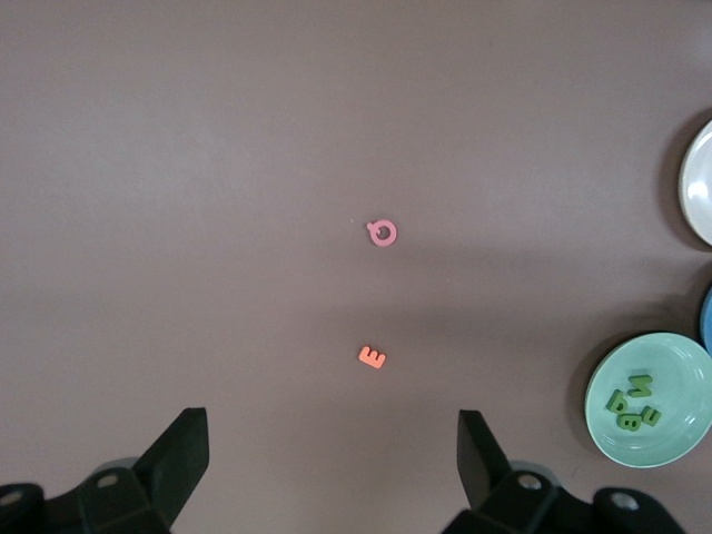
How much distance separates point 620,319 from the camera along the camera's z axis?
60.3 centimetres

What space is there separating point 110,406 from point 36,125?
1.160 feet

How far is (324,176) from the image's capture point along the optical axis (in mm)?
537

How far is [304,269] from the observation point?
551mm

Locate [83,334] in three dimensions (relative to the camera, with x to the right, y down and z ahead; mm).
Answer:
(-346, 79, 536)

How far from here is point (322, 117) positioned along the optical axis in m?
0.526

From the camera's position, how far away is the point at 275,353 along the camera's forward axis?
1.849 feet

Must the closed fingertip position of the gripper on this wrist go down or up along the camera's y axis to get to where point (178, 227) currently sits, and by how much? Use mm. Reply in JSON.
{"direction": "up", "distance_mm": 117}

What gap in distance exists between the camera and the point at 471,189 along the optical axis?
21.91 inches

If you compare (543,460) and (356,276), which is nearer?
(356,276)

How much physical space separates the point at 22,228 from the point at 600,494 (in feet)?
2.053

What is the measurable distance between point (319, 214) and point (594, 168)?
36.8 centimetres

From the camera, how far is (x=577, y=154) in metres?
0.563

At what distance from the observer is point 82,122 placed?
501 millimetres

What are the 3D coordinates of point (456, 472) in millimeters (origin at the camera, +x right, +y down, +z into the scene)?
(139, 287, 613)

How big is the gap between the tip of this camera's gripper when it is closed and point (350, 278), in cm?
39.8

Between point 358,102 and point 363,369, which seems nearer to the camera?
point 358,102

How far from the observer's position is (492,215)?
0.564 metres

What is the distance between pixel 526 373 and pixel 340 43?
496 millimetres

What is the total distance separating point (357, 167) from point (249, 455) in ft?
1.340

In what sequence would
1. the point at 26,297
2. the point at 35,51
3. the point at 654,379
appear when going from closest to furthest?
the point at 35,51 → the point at 26,297 → the point at 654,379

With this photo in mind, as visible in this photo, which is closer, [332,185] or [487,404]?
[332,185]

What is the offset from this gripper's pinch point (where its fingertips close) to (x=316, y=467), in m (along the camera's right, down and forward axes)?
(-0.049, 0.208, 0.428)

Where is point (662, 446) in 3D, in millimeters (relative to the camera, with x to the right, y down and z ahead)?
(441, 255, 623)

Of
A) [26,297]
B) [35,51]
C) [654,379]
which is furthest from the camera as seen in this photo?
[654,379]

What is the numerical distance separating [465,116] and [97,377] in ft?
1.883

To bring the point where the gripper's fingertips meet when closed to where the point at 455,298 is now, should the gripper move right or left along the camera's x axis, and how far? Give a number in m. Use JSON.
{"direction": "right", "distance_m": 0.138}
